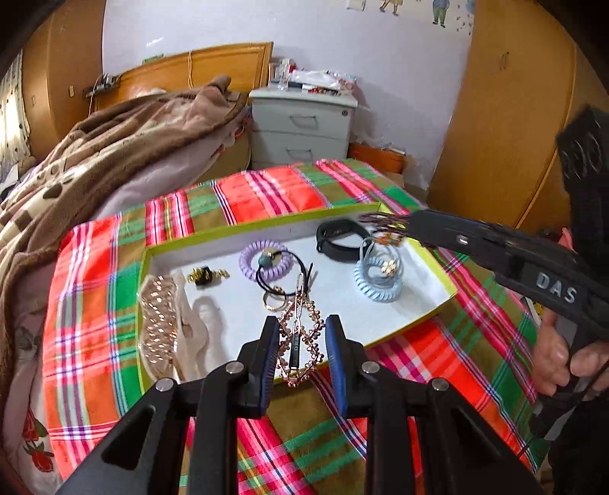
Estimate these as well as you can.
The estimated distance from the surface at 400,367 to the surface at 319,174 is 31.5 cm.
The estimated distance from the surface at 287,262 to the surface at 390,351 is 12.9 cm.
The estimated distance from the surface at 312,266 to the surface at 131,286 is 19.7 cm.
Looking through the camera, the surface at 319,174 is about 37.4 cm away.
